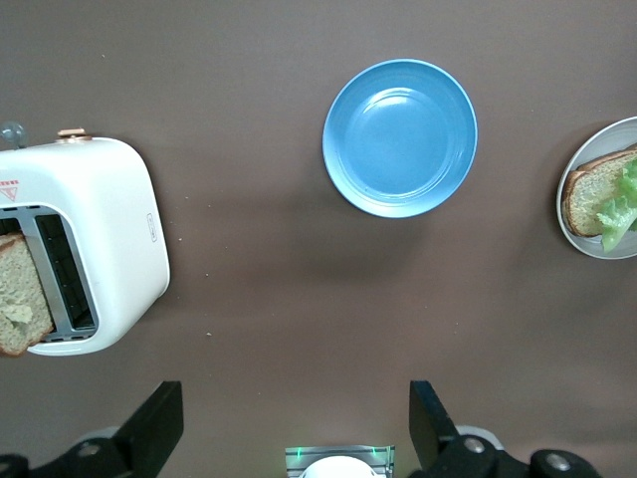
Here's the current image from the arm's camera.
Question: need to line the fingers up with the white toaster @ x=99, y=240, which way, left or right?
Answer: left

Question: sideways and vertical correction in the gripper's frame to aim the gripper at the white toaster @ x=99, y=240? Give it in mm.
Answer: left by 217, then up by 45

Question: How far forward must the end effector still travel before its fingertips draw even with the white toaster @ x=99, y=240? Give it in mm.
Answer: 230

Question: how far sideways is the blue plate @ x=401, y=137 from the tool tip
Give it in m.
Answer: right by 0.115

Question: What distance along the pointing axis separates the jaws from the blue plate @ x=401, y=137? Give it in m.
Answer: 0.362

